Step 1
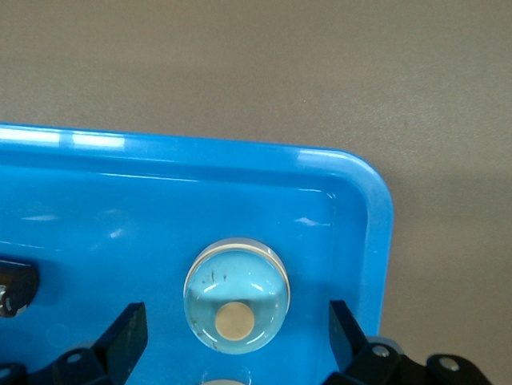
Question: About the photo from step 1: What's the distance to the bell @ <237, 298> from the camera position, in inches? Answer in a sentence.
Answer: The camera's distance to the bell @ <237, 298> comes out to 6.4 inches.

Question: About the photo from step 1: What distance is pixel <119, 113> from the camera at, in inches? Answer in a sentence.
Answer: In camera coordinates, pixel <119, 113> has a depth of 7.5 inches.

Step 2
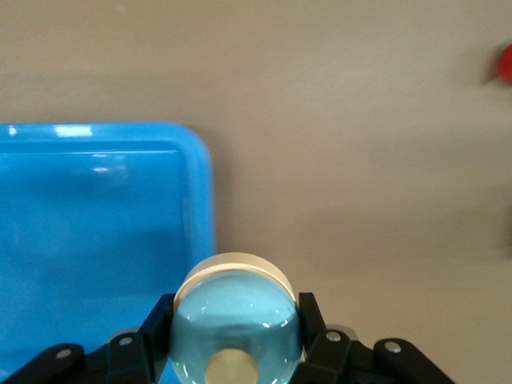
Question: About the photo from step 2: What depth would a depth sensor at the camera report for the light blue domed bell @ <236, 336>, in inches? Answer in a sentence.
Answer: The scene depth at the light blue domed bell @ <236, 336> is 4.7 inches.

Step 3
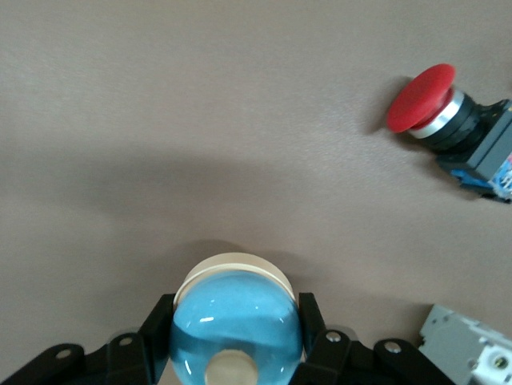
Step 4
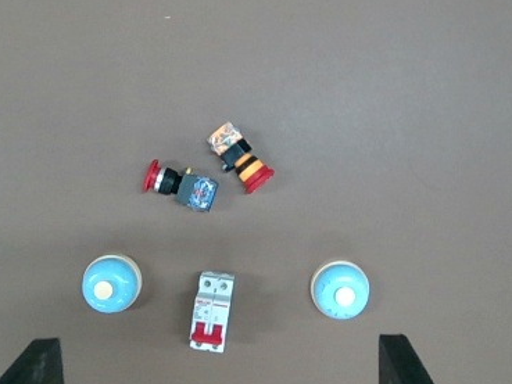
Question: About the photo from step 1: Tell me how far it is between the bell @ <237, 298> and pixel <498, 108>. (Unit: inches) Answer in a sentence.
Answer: The actual distance between the bell @ <237, 298> and pixel <498, 108> is close to 7.7 inches.

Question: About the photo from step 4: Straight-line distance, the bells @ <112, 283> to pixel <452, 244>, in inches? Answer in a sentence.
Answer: Between the bells @ <112, 283> and pixel <452, 244>, the distance is 14.9 inches.

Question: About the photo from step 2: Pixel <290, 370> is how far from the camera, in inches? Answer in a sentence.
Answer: The depth of pixel <290, 370> is 5.0 inches.

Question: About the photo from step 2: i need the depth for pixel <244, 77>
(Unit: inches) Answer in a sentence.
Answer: Pixel <244, 77> appears at a camera distance of 10.5 inches.

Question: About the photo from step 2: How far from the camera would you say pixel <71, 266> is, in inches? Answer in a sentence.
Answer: The depth of pixel <71, 266> is 11.3 inches.

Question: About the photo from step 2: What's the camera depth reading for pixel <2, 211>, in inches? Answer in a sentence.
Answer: Measured from the camera, pixel <2, 211> is 10.8 inches away.

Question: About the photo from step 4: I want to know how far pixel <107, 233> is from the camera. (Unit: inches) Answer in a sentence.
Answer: From where the picture was taken, pixel <107, 233> is about 24.2 inches away.

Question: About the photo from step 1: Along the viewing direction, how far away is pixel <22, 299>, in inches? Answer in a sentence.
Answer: Looking through the camera, pixel <22, 299> is about 7.1 inches away.

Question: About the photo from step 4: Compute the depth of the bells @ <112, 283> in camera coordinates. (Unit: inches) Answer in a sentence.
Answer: The camera's distance to the bells @ <112, 283> comes out to 22.6 inches.

